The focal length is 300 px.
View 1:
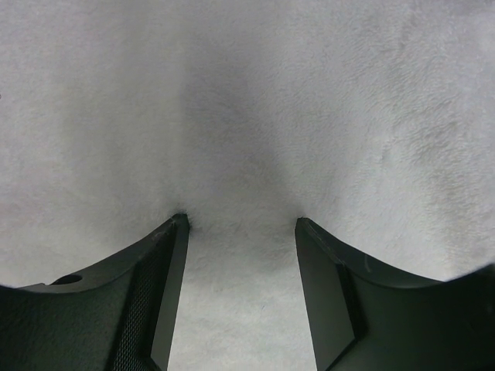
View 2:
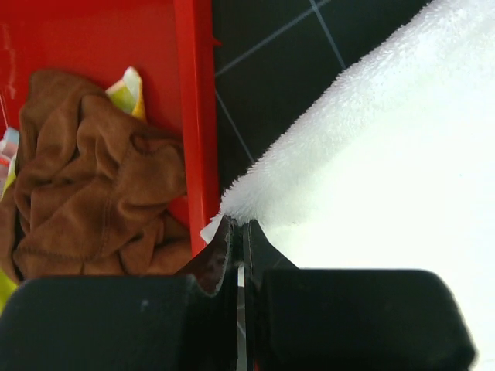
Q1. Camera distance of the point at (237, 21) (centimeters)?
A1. 25.2

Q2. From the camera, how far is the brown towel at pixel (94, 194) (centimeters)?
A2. 27.7

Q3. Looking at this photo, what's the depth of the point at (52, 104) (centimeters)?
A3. 29.5

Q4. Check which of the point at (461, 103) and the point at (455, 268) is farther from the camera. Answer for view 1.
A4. point at (455, 268)

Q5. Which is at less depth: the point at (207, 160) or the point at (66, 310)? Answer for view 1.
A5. point at (66, 310)

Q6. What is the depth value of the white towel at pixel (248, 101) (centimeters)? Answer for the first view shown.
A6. 13.0

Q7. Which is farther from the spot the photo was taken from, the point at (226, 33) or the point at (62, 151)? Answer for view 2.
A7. point at (62, 151)

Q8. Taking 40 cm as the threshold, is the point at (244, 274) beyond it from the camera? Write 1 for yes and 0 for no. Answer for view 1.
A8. 0

